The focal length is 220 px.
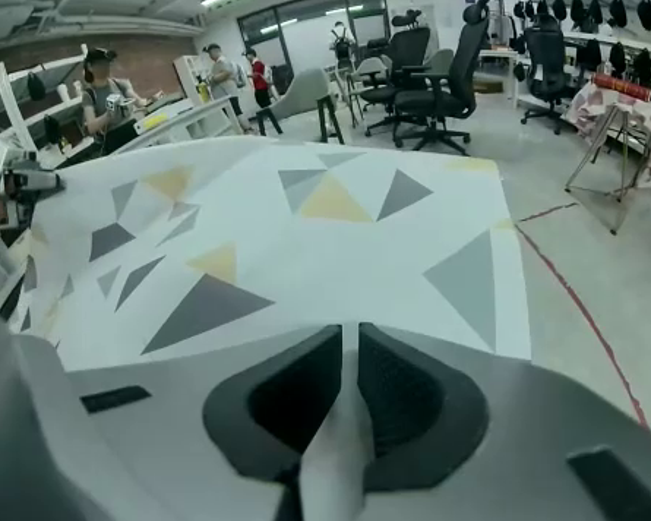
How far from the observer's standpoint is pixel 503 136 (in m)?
1.431

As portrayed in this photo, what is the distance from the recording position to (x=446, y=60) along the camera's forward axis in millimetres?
1429

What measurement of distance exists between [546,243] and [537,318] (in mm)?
407

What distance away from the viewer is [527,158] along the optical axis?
1143mm

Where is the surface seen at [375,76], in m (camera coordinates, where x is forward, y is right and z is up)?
(1.749, 0.479, 1.858)

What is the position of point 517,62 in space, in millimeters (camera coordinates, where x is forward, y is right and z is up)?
(1456, 2343, 2357)

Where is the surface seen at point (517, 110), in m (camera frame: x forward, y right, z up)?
(1.792, 2.417, 1.817)

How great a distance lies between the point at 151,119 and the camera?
881mm

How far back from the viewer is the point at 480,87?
99.23 inches

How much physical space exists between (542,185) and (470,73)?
0.853 metres

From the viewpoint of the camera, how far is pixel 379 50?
2465mm

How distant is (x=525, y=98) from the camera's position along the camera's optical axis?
1.643m

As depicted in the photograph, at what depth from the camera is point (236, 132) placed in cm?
153.1

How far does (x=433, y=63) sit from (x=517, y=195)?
1.585m

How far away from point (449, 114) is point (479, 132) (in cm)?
74.7

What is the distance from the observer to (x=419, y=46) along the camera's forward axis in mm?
1319
